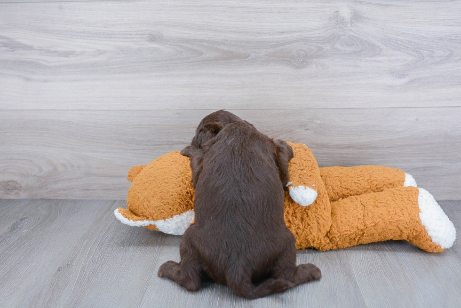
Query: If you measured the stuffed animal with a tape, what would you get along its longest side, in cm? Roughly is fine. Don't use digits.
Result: Fifty-one centimetres
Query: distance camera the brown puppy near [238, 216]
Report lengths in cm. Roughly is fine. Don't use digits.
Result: Sixty-five centimetres
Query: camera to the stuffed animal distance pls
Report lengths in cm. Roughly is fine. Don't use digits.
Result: Seventy-two centimetres
